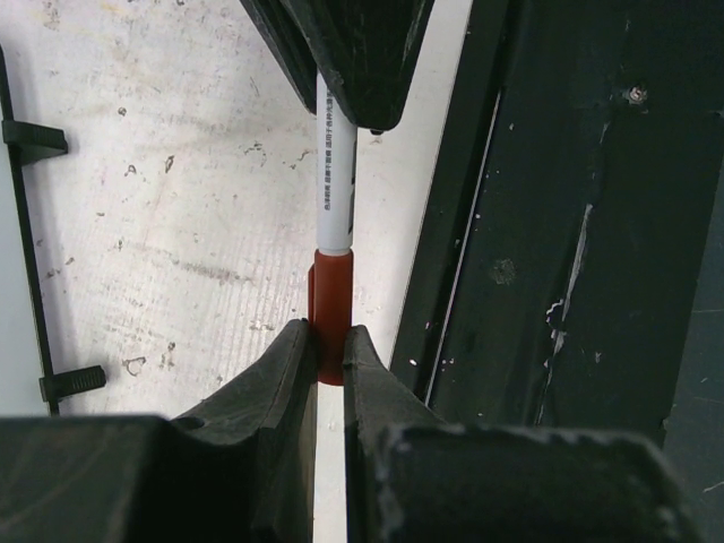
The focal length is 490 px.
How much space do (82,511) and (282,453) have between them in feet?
0.13

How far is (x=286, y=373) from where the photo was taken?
9.8 centimetres

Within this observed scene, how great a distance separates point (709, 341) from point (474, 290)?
0.450 feet

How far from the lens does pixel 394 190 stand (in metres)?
0.29

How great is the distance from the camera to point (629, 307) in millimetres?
285

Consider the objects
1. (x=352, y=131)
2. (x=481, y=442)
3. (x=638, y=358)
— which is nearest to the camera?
(x=481, y=442)

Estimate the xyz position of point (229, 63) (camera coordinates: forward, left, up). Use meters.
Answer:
(0.298, 0.082, 0.127)

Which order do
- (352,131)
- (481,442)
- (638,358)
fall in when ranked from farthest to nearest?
(638,358), (352,131), (481,442)

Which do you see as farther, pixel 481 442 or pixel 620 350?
pixel 620 350

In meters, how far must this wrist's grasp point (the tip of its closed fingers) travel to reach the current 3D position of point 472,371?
0.16

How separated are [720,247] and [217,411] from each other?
0.31 metres

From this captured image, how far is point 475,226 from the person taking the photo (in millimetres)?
292

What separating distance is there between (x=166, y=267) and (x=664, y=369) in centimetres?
29.6

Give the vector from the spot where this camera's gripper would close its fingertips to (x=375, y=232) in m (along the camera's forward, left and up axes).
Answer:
(0.142, -0.017, 0.042)

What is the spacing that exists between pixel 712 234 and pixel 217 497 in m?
0.33

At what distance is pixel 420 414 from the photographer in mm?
79

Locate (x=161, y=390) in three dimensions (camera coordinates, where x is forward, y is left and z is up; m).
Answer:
(0.283, 0.118, -0.070)

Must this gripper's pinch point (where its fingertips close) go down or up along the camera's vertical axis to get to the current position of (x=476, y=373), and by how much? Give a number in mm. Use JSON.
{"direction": "down", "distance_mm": 41}

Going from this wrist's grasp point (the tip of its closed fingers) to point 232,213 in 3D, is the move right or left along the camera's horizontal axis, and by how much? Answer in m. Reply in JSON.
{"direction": "left", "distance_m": 0.068}

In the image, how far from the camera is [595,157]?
0.960 feet

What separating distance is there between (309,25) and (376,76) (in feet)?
0.06

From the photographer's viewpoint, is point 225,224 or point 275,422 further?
point 225,224

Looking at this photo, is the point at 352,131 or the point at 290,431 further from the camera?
the point at 352,131

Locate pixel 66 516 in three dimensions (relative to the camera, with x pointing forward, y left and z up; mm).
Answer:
(29, 18, -15)

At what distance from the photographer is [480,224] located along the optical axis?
29.2cm

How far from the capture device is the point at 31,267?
0.872 feet

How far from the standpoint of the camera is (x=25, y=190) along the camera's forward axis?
29.1 cm
